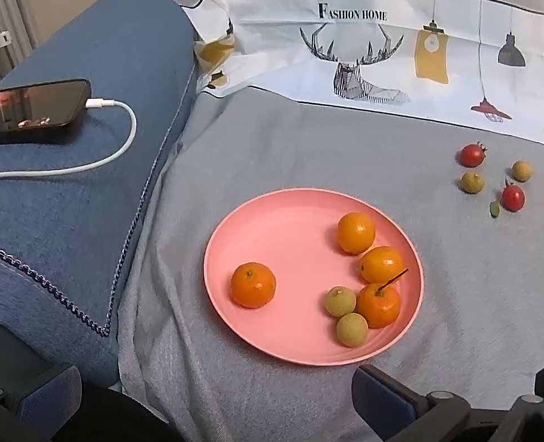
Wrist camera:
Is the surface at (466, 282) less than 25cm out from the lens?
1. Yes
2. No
2. No

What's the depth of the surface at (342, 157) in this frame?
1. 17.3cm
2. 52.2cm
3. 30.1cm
2. 52.2cm

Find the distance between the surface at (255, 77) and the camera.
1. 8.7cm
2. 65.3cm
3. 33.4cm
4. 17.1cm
2. 65.3cm

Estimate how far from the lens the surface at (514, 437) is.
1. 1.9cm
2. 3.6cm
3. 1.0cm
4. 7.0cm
4. 7.0cm

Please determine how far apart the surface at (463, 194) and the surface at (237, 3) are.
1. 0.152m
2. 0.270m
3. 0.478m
3. 0.478m

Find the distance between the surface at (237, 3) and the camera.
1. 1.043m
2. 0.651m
2. 0.651m

